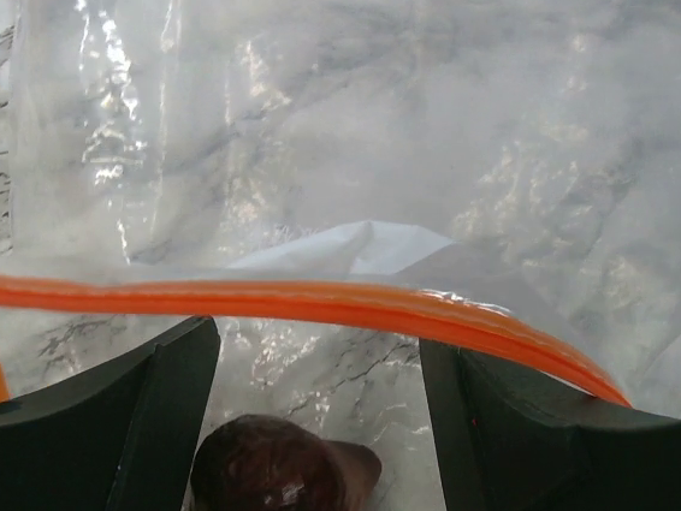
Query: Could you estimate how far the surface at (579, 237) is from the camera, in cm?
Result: 22.8 centimetres.
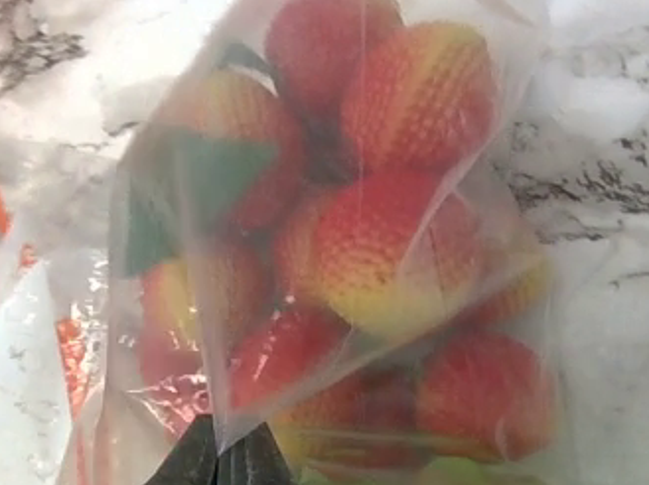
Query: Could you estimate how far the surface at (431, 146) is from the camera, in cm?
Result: 17.9 centimetres.
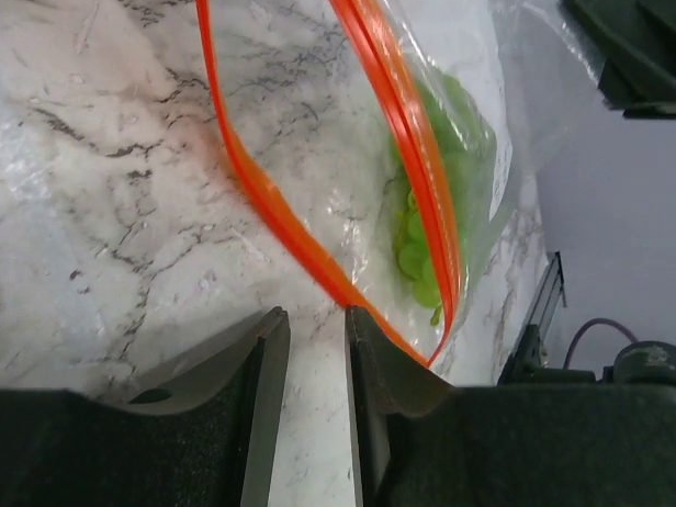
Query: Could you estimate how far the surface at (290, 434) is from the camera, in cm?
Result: 15.2 centimetres.
